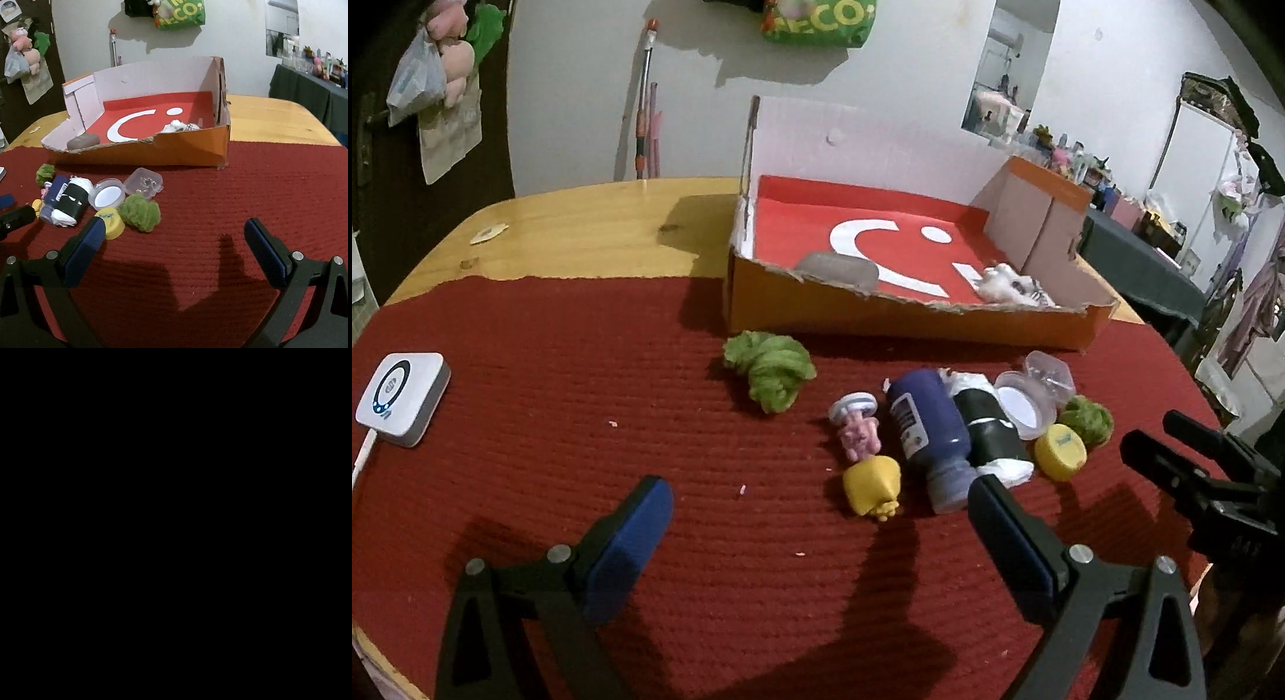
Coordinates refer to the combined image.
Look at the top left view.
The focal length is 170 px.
Query: Is the distance from the camera to the cardboard box near column 189, row 149 greater than the distance to pixel column 167, row 109? Write 1 for yes and 0 for no.
Result: 0
Query: Say the depth of pixel column 247, row 74. Tell me briefly.
Result: 1.030 metres or so.
Query: what is distance of pixel column 173, row 283 to the camera
Tell me briefly.
Result: Close to 0.108 metres.
Query: Is pixel column 127, row 155 nearer the camera than pixel column 282, row 254, or is it the reverse? Tell me briefly.
Result: Pixel column 282, row 254, by the look of it.
